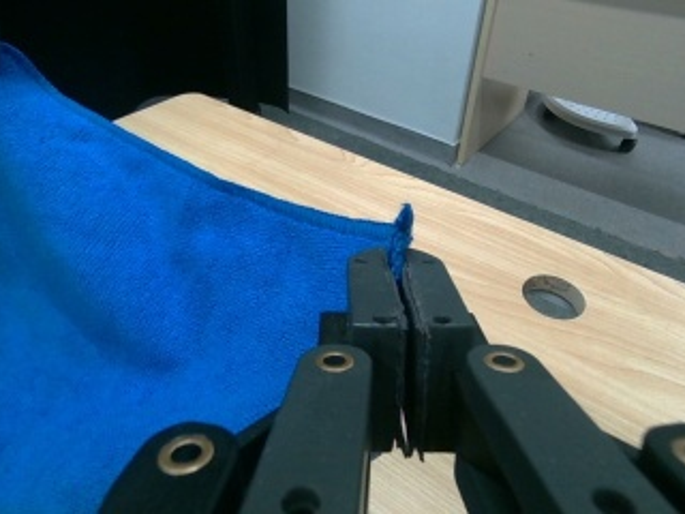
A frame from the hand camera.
Judging by depth only, is point column 360, row 71 nearer to the viewer than point column 320, row 448? Write 1 for yes and 0 for no.
0
Quick one: depth of point column 356, row 206, in inches?
18.3
Judging by depth only, is point column 433, row 50 nearer to the viewer than point column 22, row 56? Write 1 for yes and 0 for no.
0
Depth reading at point column 187, row 58, in inches?
60.5
